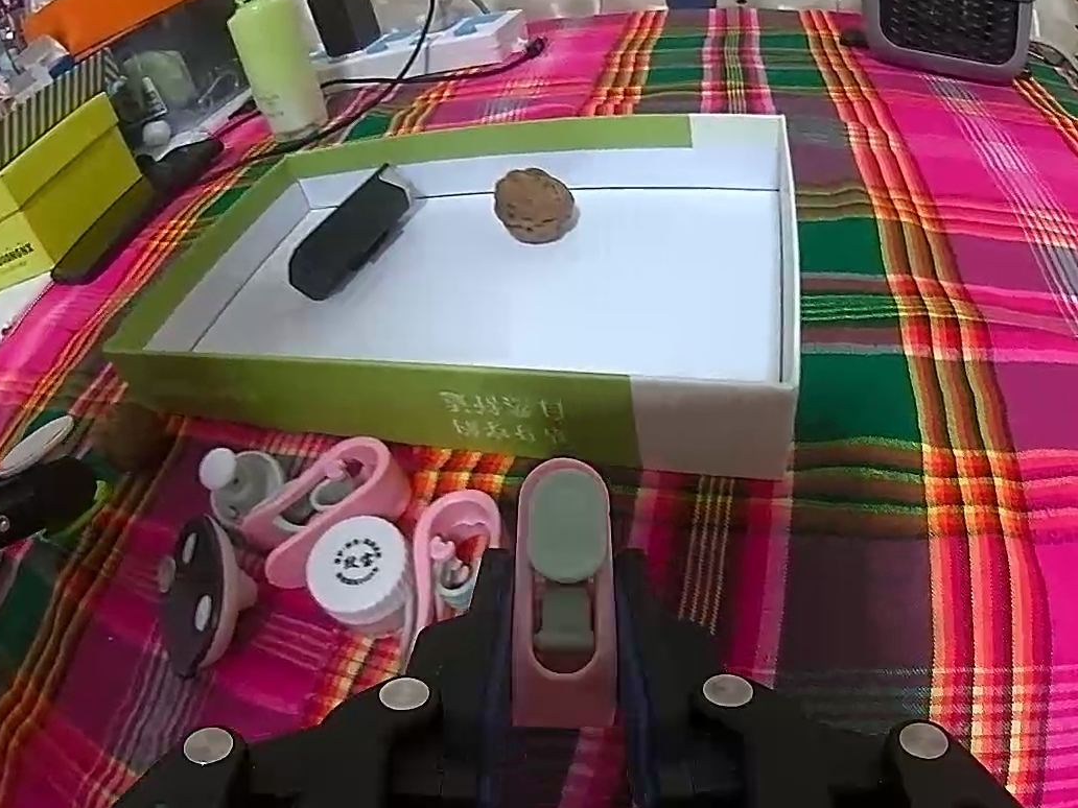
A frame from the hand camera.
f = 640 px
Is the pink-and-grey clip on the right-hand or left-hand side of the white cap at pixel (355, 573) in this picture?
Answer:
right
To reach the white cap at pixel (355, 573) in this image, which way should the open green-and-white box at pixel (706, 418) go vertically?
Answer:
down
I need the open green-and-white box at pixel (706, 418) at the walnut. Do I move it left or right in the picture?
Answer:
left
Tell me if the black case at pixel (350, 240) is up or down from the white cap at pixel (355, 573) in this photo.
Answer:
up
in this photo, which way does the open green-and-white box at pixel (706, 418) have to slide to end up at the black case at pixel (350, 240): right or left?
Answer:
left
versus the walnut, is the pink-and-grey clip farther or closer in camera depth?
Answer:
closer
